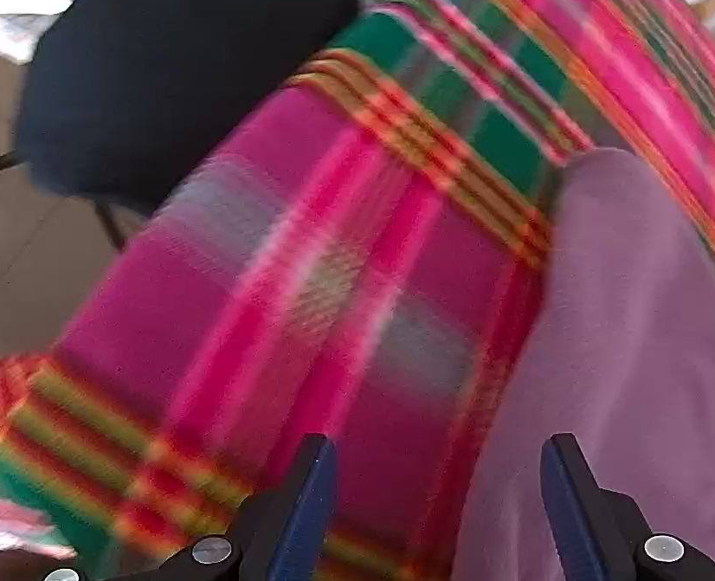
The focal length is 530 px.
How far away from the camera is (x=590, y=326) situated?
0.16m

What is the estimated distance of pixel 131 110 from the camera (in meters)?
0.26

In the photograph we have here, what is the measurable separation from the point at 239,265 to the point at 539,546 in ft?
0.37

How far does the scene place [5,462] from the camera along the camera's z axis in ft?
0.33

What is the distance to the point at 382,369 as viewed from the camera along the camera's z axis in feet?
0.51

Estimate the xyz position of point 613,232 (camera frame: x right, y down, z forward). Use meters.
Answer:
(0.093, -0.022, 0.178)

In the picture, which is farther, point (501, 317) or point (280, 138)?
point (501, 317)

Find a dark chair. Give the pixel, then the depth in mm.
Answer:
[170,41], 264 mm

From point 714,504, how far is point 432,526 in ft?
0.43

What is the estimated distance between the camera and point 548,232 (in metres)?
0.21

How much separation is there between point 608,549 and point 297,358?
0.10 metres

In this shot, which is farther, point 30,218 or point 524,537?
point 30,218

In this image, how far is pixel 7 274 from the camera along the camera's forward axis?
675mm

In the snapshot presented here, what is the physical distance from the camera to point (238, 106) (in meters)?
0.28

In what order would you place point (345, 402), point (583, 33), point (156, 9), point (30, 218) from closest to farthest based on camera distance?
point (345, 402) → point (156, 9) → point (583, 33) → point (30, 218)

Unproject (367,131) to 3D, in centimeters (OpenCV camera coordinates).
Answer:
(0.2, -5.5, 18.1)

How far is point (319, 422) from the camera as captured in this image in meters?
0.14

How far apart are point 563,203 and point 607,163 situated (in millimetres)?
34
